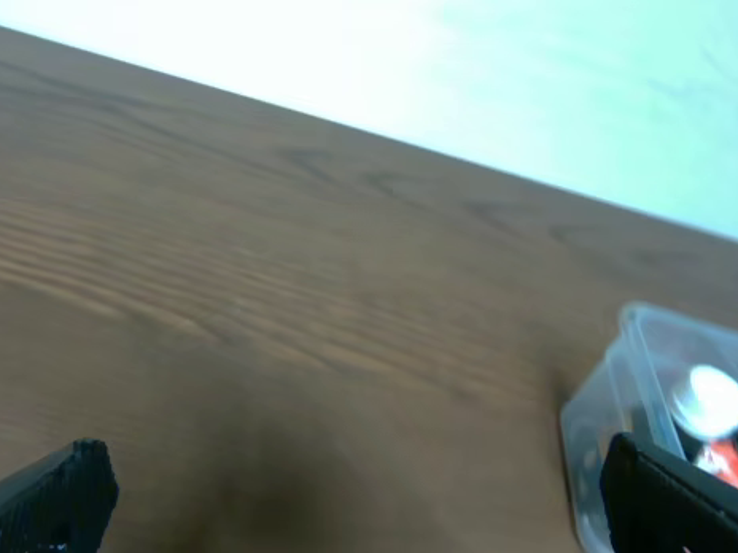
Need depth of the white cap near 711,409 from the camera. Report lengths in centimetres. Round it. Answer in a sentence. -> The depth is 25 cm.
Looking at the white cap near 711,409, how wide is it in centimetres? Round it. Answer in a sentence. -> It's about 3 cm across.
